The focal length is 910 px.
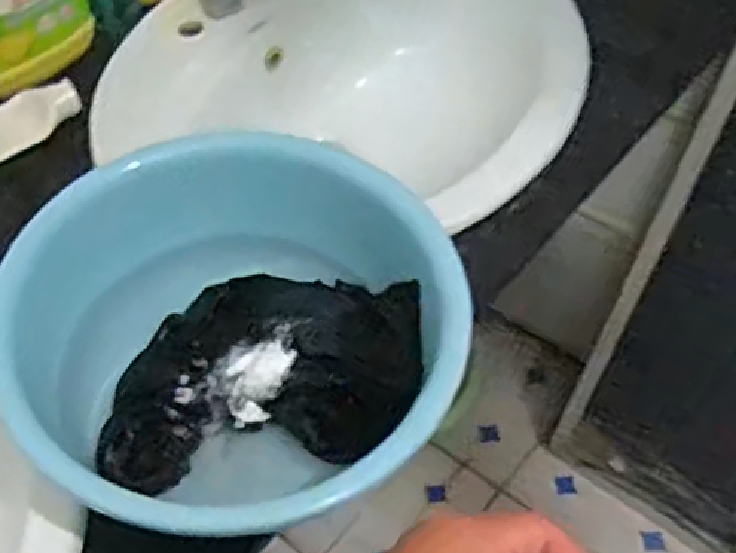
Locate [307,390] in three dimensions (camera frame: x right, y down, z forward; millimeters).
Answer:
(-46, 84, 670)

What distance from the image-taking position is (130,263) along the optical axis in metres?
0.694

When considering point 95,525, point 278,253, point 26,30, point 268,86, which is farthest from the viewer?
point 268,86

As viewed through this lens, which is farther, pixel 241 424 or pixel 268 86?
pixel 268 86

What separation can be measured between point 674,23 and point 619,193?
283 millimetres

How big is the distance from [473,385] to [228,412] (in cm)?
79.2

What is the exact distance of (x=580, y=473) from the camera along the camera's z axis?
151.1 cm

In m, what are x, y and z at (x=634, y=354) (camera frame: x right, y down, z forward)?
(0.377, 0.116, 1.391)

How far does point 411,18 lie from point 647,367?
2.105 ft

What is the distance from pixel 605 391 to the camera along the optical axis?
4.690 ft

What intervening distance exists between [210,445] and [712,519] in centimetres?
100.2

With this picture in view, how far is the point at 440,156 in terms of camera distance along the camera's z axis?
109.1 centimetres

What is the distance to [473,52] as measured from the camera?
107.6 centimetres

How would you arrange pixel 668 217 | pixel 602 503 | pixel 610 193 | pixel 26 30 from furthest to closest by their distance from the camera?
pixel 602 503 → pixel 610 193 → pixel 668 217 → pixel 26 30

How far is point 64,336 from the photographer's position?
0.682m

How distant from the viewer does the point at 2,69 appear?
883mm

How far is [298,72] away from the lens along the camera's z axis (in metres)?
1.027

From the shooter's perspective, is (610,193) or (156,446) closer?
(156,446)

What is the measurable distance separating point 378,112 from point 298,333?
46.5 centimetres

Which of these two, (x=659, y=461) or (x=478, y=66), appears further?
(x=659, y=461)

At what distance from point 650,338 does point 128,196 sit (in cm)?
91.5

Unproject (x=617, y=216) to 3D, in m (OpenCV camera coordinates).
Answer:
(0.345, -0.082, 1.367)

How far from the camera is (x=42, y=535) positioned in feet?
2.079
